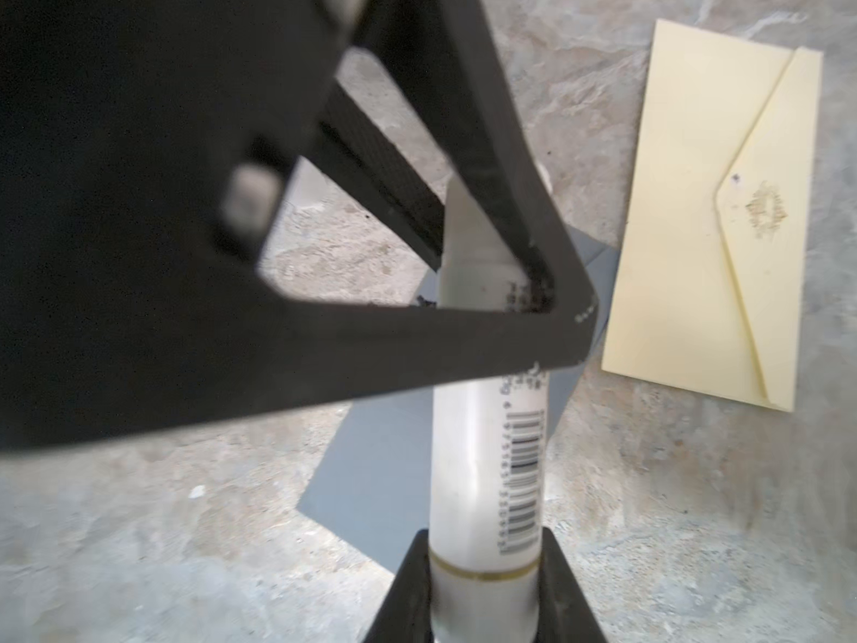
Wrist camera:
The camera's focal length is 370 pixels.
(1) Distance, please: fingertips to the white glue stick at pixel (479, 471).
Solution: Approximately 1.4 in.
